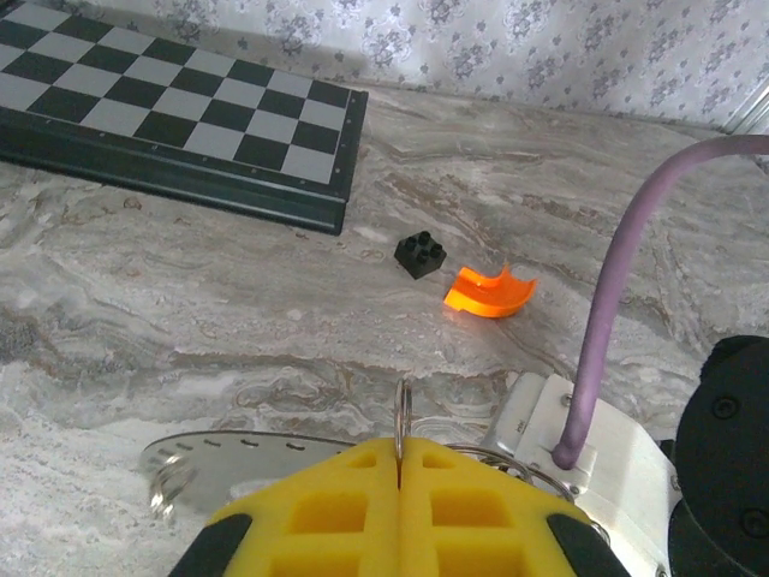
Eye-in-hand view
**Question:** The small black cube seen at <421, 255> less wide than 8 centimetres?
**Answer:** Yes

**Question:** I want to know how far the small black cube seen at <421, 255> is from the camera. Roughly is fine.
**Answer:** About 40 centimetres.

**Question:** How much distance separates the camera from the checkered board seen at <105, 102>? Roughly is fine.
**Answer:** Depth: 39 centimetres.

